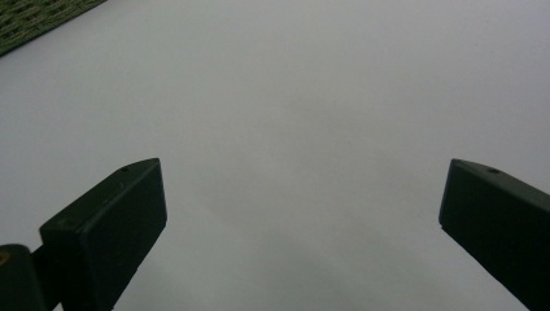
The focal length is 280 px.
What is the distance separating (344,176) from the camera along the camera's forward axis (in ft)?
0.656

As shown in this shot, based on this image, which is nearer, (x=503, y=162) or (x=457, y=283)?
(x=457, y=283)

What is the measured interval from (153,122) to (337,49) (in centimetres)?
18.5

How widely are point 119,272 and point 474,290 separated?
0.178 metres

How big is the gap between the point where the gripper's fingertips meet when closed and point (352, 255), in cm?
8.9

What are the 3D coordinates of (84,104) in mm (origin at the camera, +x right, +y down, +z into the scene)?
(-180, -48, 266)

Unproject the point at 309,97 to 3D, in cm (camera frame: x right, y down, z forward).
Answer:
(3.0, -5.0, 24.4)

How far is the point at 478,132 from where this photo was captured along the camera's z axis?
20.9 cm

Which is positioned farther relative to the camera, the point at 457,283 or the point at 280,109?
the point at 280,109

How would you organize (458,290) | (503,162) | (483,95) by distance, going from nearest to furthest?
(458,290) → (503,162) → (483,95)

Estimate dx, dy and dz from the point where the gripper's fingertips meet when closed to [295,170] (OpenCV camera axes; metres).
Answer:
(0.006, 0.005, 0.094)

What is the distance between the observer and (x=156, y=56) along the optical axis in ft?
0.968

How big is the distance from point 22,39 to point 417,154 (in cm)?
43.4

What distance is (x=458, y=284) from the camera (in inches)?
6.18

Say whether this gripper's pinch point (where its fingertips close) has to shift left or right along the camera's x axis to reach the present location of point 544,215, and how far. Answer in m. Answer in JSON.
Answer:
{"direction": "right", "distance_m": 0.051}

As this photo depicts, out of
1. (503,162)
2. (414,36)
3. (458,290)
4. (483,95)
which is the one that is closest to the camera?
(458,290)

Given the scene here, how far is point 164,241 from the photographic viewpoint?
0.613 feet

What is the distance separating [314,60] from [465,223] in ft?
0.709

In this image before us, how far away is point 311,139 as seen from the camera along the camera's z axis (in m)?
0.220

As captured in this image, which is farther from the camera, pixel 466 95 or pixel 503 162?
pixel 466 95

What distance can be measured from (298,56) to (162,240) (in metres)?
0.201

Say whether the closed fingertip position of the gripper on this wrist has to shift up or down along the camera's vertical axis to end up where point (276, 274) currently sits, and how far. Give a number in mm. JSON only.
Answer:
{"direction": "down", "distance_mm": 65}

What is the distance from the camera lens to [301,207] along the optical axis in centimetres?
19.1

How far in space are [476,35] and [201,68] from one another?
0.265 meters

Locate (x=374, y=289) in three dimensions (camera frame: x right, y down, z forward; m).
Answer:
(0.057, 0.077, 0.160)

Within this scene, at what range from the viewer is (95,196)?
68 mm

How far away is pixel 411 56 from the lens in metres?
0.258
